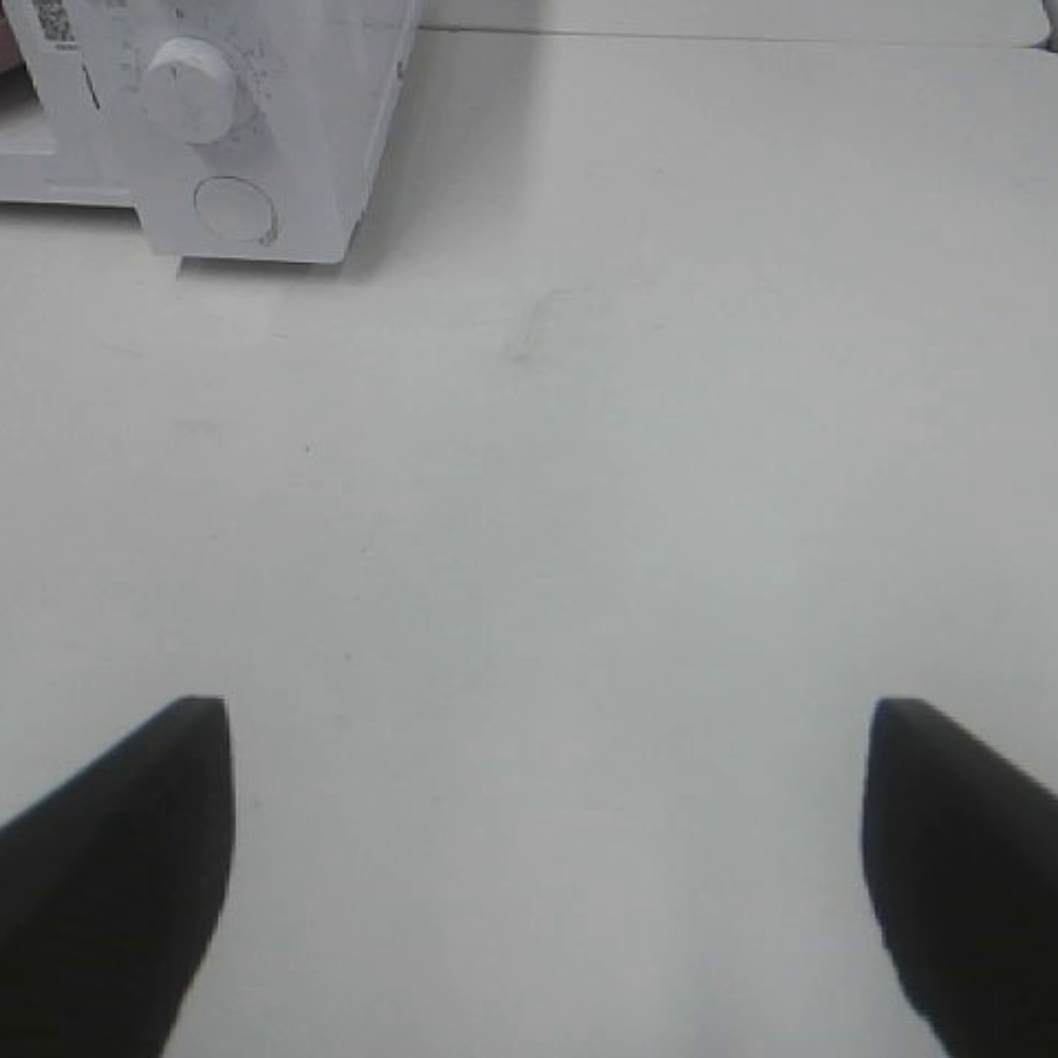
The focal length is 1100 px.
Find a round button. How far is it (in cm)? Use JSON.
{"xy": [188, 82], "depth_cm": 42.9}
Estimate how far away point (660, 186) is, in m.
0.583
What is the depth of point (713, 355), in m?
0.499
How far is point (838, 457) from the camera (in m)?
0.459
